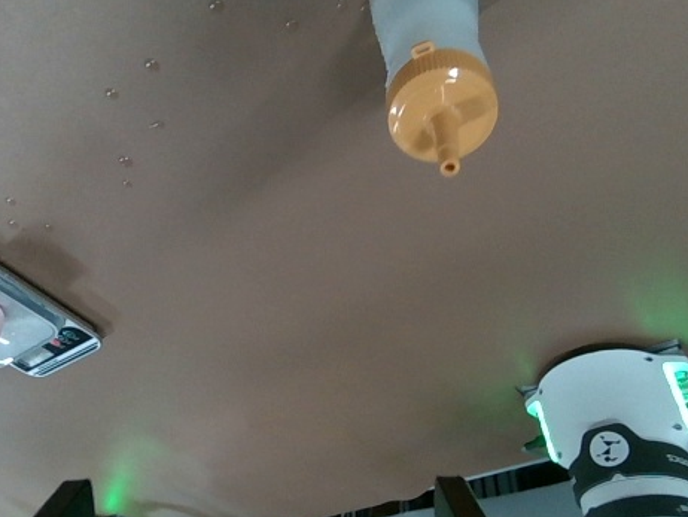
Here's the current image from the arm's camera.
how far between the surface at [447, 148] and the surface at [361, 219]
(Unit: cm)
26.8 cm

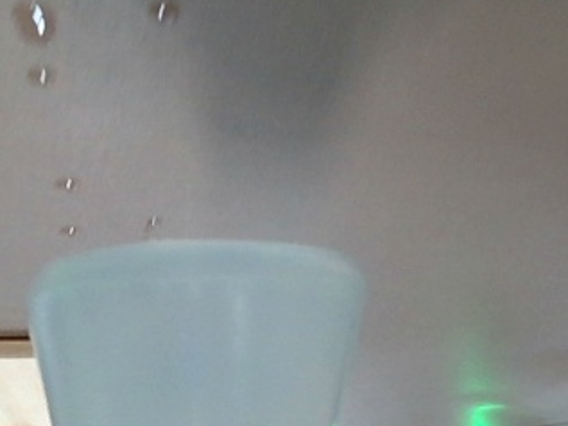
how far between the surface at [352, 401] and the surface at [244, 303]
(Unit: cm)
68.6 cm

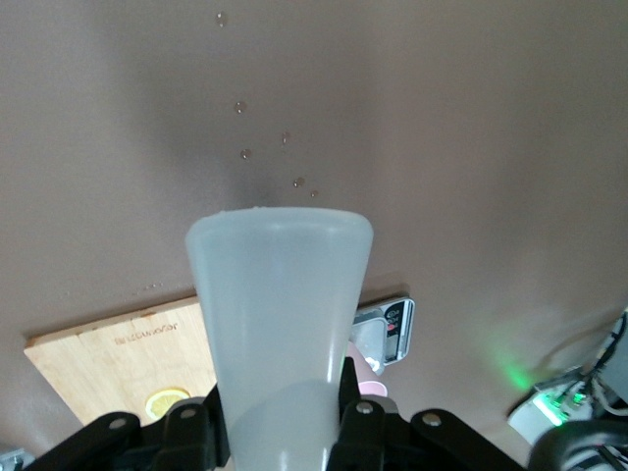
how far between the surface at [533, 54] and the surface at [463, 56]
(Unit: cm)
9.3 cm

